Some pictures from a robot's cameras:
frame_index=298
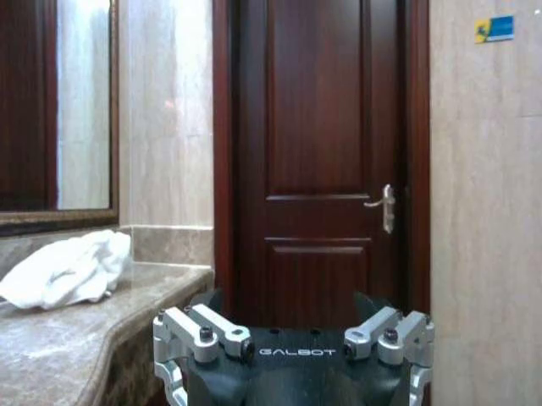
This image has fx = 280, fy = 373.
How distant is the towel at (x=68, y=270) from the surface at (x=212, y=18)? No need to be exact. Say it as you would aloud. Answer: Eighty-six centimetres.
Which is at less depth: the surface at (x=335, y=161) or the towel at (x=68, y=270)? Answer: The towel at (x=68, y=270).
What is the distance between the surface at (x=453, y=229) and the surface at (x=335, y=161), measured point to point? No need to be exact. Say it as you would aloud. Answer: Forty-seven centimetres.
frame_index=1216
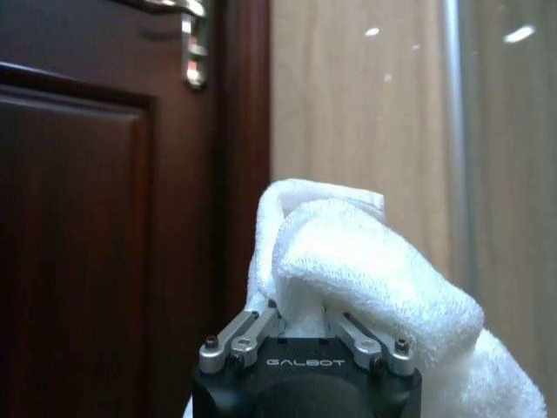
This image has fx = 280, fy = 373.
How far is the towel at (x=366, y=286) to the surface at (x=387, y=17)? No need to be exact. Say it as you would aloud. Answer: Seventy-one centimetres.
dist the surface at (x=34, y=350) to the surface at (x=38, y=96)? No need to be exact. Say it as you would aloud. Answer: Thirty-one centimetres.
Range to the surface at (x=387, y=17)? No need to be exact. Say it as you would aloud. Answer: Seventy centimetres.
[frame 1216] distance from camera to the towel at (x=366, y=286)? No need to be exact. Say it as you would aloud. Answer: Fourteen centimetres.
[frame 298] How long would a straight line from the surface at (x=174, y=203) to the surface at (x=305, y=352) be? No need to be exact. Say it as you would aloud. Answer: One hundred twelve centimetres.
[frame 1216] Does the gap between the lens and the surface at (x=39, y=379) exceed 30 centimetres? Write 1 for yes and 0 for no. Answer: 1
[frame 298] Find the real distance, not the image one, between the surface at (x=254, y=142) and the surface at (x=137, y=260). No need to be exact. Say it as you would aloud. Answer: Sixty-two centimetres.
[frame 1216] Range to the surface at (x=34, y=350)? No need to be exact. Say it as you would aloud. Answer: Forty-five centimetres.
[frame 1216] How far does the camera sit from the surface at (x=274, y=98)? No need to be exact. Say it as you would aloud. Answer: Fifty-four centimetres.
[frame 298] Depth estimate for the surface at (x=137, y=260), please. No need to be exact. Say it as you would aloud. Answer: One hundred fifteen centimetres.
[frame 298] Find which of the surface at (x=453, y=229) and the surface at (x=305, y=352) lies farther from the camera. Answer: The surface at (x=453, y=229).
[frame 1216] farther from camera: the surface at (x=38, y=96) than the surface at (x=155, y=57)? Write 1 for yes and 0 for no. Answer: 0
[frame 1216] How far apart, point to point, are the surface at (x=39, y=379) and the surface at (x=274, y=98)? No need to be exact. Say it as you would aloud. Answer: Fifty-three centimetres.
